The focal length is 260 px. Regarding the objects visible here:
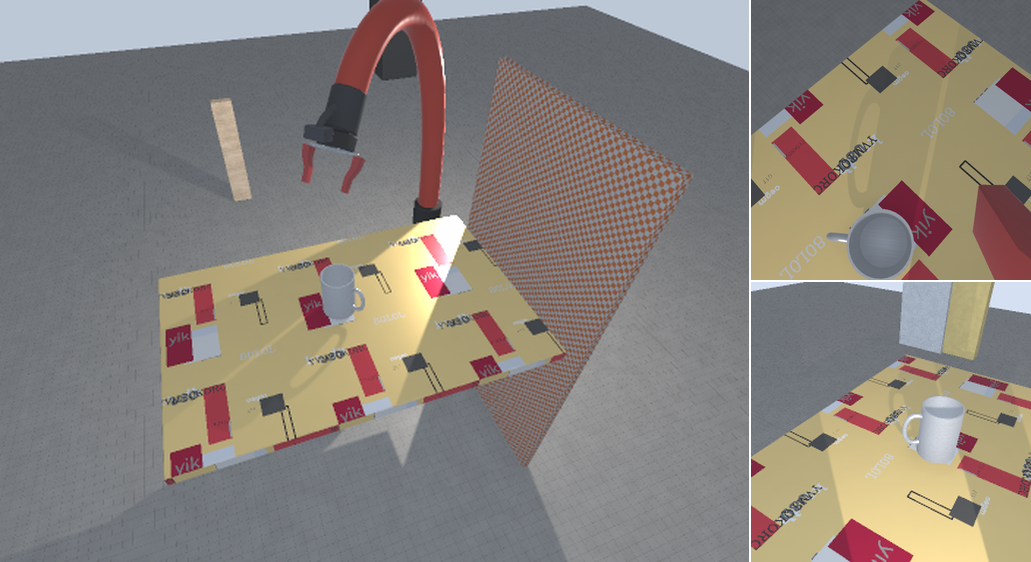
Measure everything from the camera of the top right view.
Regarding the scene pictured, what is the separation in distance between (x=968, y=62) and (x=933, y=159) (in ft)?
0.733

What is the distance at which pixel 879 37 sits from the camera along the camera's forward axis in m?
0.567

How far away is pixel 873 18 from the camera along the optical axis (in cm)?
143.2

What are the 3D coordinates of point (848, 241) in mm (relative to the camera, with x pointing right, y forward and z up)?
(-52, 324, -124)

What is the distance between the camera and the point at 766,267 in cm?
41.8

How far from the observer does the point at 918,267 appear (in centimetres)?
41.5

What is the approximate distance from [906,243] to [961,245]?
8.9cm

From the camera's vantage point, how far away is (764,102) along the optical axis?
126.6 cm

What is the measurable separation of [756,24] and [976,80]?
136.6 cm

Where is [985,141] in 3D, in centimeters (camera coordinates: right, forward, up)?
(17.4, 48.5, -0.3)

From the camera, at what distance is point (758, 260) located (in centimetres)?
42.1

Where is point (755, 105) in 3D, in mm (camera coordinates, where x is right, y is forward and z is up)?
(-645, 1261, 162)

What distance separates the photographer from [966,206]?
44.6 cm

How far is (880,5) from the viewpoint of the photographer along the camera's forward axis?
1.464 m

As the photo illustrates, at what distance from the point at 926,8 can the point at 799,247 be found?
21.59 inches

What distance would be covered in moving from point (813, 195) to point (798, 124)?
13.9cm

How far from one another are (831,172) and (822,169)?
1.7 centimetres

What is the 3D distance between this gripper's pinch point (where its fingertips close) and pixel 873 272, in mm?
300

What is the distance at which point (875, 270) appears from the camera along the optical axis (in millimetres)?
373
